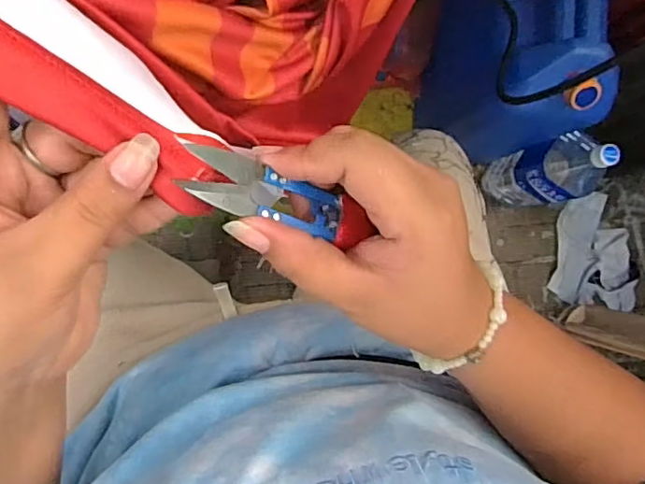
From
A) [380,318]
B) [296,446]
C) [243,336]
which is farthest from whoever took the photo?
[243,336]

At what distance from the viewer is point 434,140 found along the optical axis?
675mm

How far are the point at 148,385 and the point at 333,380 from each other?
147mm

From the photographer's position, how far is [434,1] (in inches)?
33.49

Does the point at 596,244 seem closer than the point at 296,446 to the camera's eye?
No

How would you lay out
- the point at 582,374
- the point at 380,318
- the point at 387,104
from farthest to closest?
1. the point at 387,104
2. the point at 582,374
3. the point at 380,318

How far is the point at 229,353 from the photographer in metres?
0.391

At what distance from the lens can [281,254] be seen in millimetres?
228

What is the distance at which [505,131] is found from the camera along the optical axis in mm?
839

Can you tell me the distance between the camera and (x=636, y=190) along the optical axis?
1131 mm

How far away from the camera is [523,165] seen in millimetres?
933

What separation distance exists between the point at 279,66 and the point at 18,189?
18.0 centimetres

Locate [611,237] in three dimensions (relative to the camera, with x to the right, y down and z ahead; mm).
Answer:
(562, -8, 1107)

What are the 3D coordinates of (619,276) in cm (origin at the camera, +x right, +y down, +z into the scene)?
(57.5, 6.6, 110.2)

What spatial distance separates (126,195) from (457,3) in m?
0.763

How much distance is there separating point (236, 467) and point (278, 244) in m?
0.102

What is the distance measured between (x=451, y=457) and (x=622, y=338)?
78.1 centimetres

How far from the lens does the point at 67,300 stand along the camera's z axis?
21.2 cm

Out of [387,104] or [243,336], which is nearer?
[243,336]

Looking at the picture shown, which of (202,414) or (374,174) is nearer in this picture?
(374,174)

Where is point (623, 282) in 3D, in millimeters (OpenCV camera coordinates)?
(583, 79, 1104)

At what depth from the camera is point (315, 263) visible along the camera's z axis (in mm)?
231

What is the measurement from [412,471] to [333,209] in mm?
113
